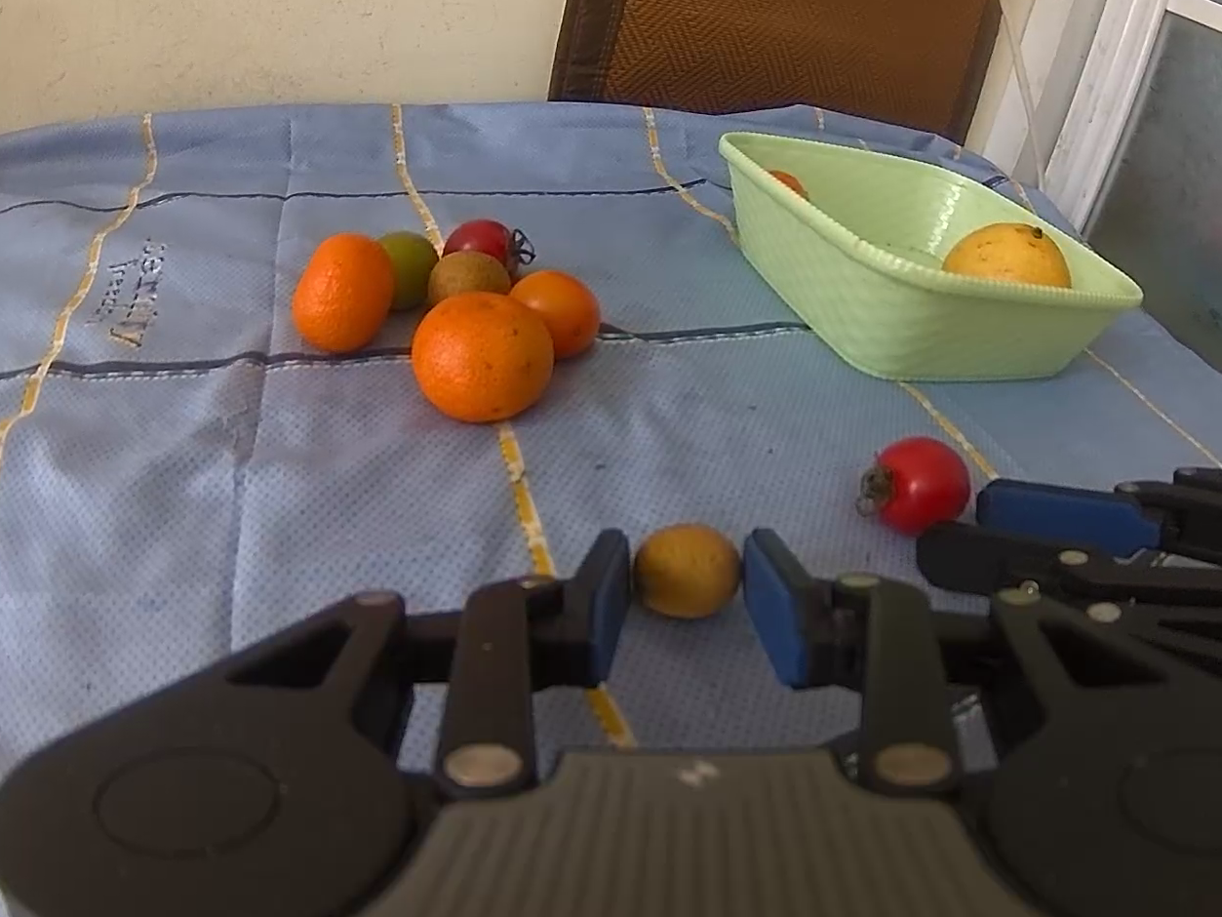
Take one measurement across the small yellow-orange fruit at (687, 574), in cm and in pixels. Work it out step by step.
Actual size ≈ 2.2 cm
Edges: (687, 523), (687, 620)
Size in the image = 620 - 523 = 97 px
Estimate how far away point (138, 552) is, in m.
0.13
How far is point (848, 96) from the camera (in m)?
0.53
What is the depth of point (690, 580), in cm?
14.9
